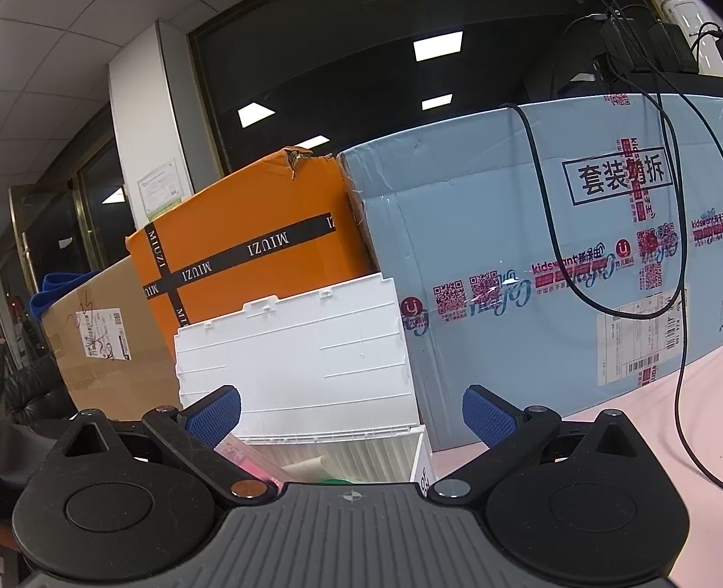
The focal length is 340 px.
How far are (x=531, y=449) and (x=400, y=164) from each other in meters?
0.227

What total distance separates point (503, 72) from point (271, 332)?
462.6 cm

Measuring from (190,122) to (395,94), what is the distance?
266.8 cm

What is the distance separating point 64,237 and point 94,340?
3.203m

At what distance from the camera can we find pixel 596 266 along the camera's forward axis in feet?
0.804

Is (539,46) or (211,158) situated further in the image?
(539,46)

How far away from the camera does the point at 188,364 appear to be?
27.5 centimetres

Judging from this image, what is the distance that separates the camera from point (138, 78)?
1.498 m

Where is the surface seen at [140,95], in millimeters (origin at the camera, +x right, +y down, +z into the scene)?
(-1330, -1228, 1528)

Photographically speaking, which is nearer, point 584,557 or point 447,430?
point 584,557

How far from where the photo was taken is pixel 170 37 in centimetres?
153.1

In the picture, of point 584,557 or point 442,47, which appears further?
point 442,47

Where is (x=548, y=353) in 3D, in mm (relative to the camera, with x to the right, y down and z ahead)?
(164, 51, 267)

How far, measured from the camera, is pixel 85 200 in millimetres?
2333

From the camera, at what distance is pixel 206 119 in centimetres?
184.9

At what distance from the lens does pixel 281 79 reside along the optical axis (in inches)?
114.43

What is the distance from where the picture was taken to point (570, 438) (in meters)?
0.077
